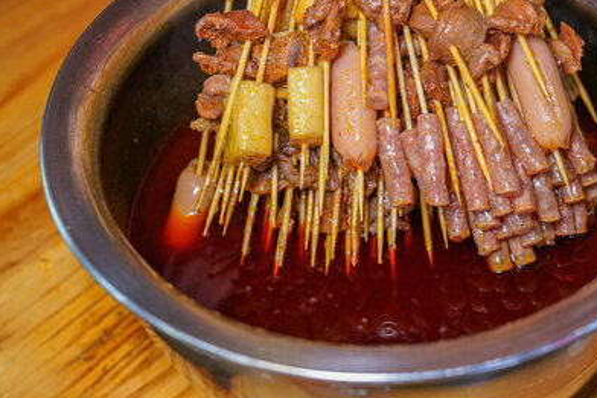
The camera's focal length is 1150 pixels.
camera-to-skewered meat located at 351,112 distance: 50 cm
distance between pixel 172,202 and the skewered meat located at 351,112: 11 cm
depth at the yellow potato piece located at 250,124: 50 cm
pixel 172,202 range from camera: 55 cm
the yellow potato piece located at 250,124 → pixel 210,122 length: 3 cm
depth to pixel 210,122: 53 cm
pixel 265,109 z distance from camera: 51 cm
